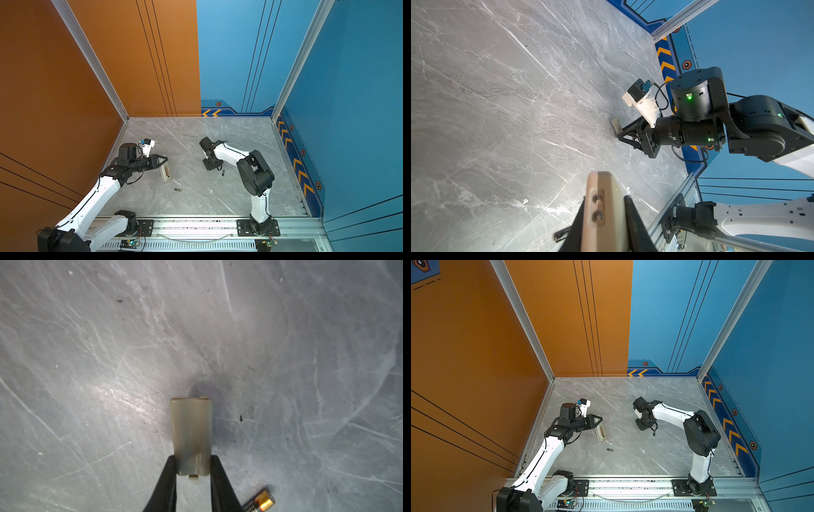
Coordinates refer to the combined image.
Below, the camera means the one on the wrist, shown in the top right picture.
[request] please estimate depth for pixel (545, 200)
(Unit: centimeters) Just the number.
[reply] 23.3
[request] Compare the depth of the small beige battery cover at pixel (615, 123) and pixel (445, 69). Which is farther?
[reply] small beige battery cover at pixel (615, 123)
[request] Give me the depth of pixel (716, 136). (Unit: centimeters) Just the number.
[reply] 23.3
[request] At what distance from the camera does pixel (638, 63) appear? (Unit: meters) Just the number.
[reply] 0.575
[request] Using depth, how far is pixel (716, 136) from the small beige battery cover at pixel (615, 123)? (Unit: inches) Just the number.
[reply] 8.8
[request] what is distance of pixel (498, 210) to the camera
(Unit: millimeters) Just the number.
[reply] 191
